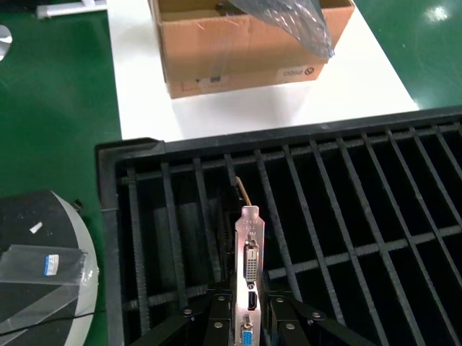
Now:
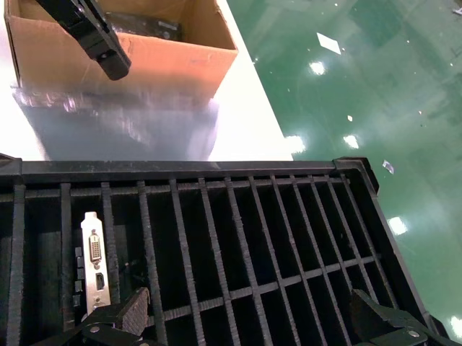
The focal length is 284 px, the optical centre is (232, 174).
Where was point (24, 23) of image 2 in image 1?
[170, 25]
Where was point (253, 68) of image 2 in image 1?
[366, 24]
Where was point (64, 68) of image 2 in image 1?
[198, 58]
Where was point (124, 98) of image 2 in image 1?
[244, 77]
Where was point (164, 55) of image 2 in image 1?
[280, 28]
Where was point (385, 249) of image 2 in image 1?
out of view
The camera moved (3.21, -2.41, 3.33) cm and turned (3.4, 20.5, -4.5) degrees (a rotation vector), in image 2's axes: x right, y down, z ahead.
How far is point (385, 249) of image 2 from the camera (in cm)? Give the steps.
In image 1: out of view, so can't triangulate
Depth ≈ 47.1 cm
